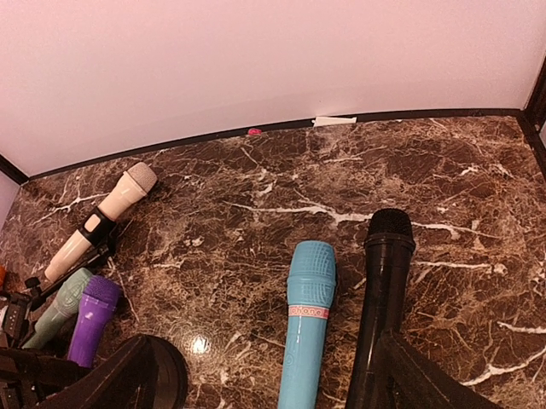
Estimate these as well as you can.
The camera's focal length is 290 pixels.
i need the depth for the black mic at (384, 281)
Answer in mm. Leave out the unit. 228
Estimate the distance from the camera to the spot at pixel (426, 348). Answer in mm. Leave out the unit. 219
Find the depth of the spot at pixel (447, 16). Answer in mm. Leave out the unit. 248
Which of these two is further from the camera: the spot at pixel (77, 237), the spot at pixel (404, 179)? spot at pixel (77, 237)
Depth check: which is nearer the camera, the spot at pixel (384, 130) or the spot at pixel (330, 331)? spot at pixel (330, 331)
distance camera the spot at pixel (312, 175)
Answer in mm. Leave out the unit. 353
